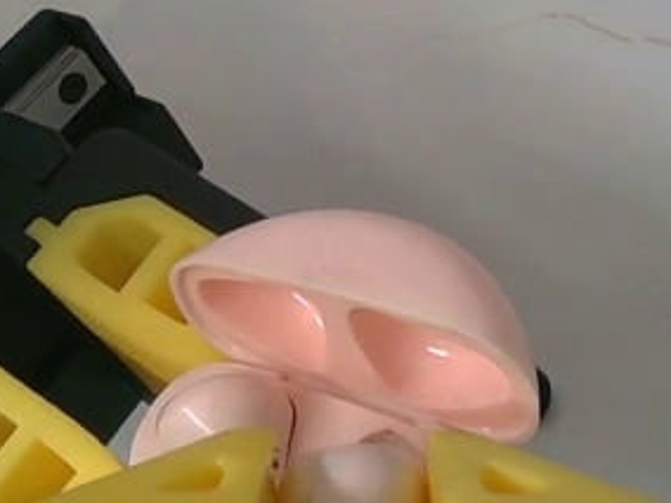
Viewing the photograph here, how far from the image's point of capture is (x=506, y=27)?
0.389 metres

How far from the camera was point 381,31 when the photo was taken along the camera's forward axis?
0.418 meters

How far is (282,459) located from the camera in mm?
103

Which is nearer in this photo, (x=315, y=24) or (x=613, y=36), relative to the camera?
(x=613, y=36)

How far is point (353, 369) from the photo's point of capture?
10.8cm

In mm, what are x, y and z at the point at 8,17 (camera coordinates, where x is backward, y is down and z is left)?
(-569, -147, 205)

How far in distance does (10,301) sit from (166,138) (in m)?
0.045

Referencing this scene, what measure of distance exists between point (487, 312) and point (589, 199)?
0.765 ft

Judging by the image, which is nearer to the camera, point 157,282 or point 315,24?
point 157,282

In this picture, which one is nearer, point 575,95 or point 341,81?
point 575,95

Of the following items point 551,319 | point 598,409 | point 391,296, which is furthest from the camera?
point 551,319

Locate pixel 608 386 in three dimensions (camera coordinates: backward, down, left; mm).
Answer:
(-278, 39, -80)

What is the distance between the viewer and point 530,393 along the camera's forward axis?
0.327 ft

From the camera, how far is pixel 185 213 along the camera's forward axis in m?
0.134

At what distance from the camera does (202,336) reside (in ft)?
0.401

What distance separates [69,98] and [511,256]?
0.615 feet

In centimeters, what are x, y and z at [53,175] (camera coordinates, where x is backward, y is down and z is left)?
(-14.1, -1.2, 4.3)

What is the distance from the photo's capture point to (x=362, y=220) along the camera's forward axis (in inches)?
4.19

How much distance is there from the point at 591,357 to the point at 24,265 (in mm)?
196

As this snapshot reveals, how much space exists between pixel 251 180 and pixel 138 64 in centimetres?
13.0

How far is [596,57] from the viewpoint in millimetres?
358

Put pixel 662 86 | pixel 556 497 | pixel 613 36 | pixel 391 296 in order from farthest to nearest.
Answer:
pixel 613 36, pixel 662 86, pixel 391 296, pixel 556 497

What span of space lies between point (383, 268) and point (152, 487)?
35 mm
